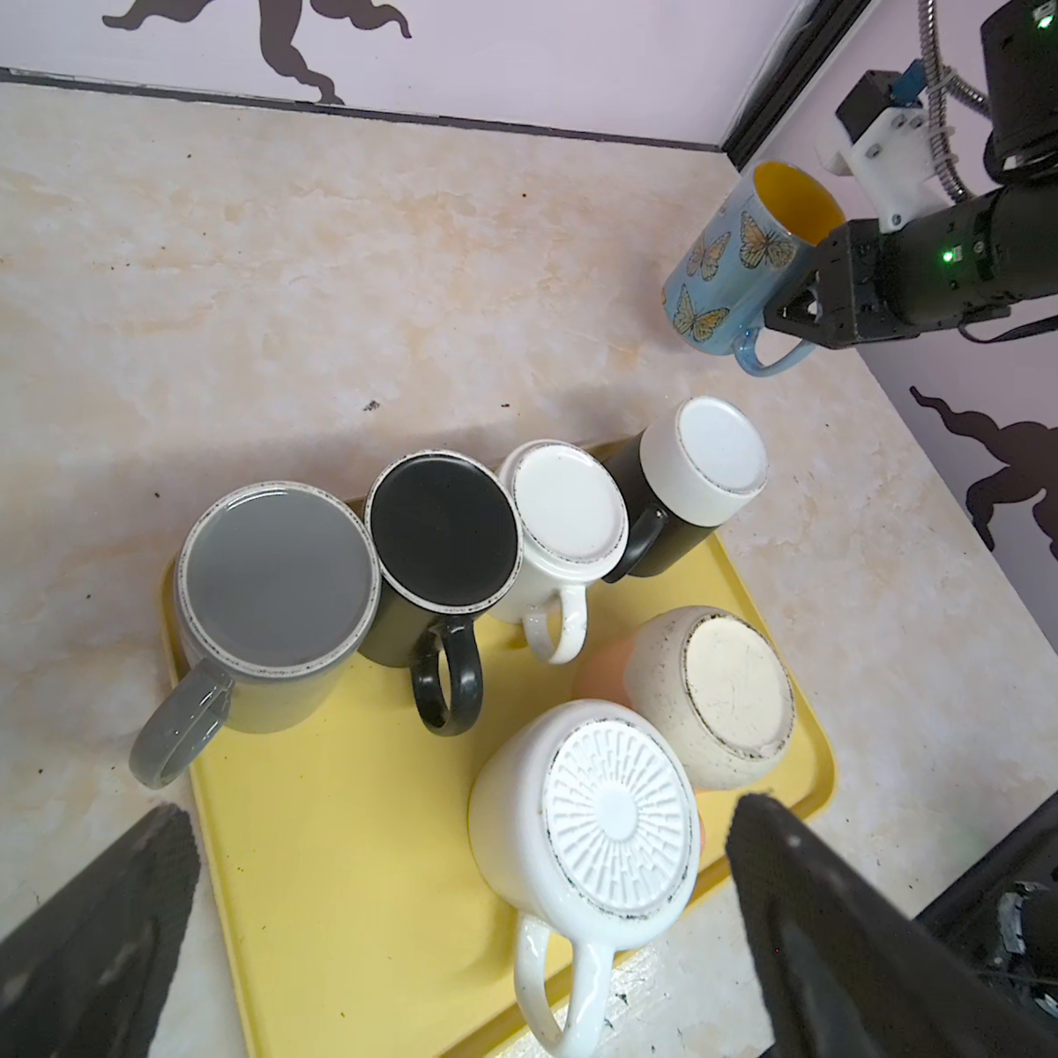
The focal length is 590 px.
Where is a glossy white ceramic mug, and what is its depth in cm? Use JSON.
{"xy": [693, 670], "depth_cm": 29.5}
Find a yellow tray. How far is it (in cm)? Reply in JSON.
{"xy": [370, 931], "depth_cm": 28.4}
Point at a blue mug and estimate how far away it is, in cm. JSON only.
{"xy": [705, 280], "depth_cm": 45.7}
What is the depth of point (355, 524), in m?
0.25
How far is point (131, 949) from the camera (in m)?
0.08
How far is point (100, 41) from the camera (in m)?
0.47
